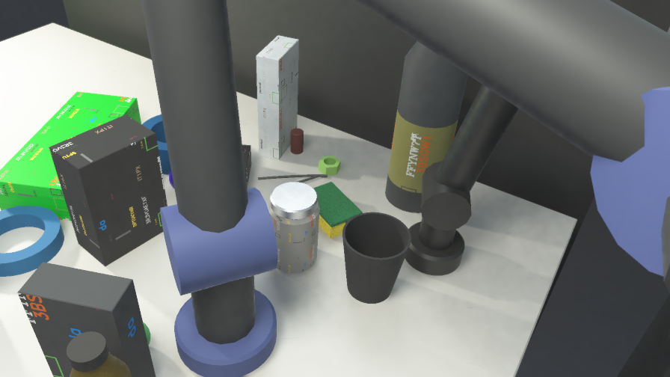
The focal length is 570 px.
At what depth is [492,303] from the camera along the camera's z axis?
746 millimetres

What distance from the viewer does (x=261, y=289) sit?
74.1cm

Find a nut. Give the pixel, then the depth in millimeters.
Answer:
[329,165], 934 millimeters

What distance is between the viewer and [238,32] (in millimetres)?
1120

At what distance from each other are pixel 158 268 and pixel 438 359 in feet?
1.250

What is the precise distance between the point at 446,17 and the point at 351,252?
0.417 meters

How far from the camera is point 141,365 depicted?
1.888ft

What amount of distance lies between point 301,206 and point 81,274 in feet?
0.885

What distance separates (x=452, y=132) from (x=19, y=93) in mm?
825

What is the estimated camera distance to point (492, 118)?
63.4cm

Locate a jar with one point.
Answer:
(295, 225)

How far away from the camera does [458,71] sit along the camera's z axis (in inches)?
29.11

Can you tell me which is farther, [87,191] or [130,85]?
[130,85]

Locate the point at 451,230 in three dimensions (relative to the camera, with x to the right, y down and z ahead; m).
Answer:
(0.153, 0.056, 0.749)

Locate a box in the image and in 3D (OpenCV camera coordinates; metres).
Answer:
[277, 95], at (-0.091, -0.145, 0.888)

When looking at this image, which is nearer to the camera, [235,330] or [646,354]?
[235,330]

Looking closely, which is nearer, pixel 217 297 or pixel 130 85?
pixel 217 297

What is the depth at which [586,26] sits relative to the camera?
0.268 meters

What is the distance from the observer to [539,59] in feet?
0.906

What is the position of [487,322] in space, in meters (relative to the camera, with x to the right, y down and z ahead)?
(0.194, 0.170, 0.720)
